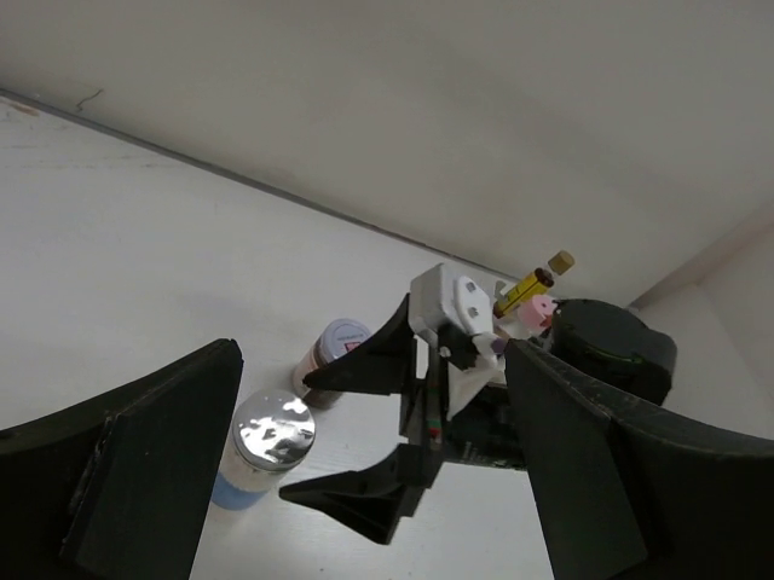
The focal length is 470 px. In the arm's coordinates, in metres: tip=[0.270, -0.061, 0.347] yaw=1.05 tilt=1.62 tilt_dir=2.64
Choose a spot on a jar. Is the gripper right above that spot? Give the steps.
Jar: pixel (270, 441)
Going straight down, the gripper lands at: (179, 569)
Error right in the image ≈ 0.019 m
Error up in the image ≈ 0.053 m
Image right, in the arm's axes = (cos(yaw), sin(yaw)) = (cos(1.05), sin(1.05)) = (0.498, 0.867)
Image up, in the arm's axes = (-sin(yaw), cos(yaw)) = (-0.867, 0.498)
Move = error right × image right + error up × image up = 0.019 × (0.498, 0.867) + 0.053 × (-0.867, 0.498) = (-0.036, 0.043) m
Goal = tip + move = (0.270, -0.061) + (-0.036, 0.043) = (0.234, -0.018) m
Distance to move = √((-0.036)² + 0.043²) = 0.056 m
Lined up (within 0.02 m)? 0.056 ≥ 0.02, so no
